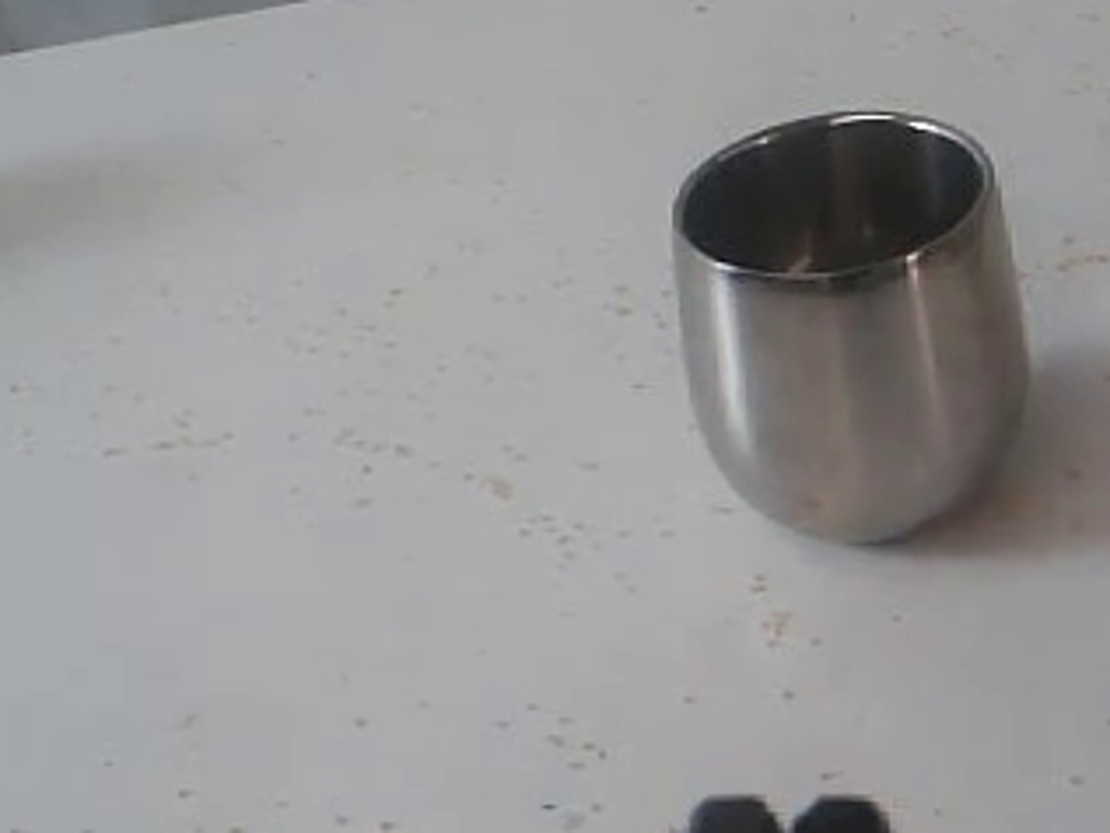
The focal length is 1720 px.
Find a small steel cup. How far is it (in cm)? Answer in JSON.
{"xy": [803, 295], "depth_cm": 32.8}
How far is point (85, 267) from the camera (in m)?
0.54
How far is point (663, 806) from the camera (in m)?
0.32
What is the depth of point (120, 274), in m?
0.53
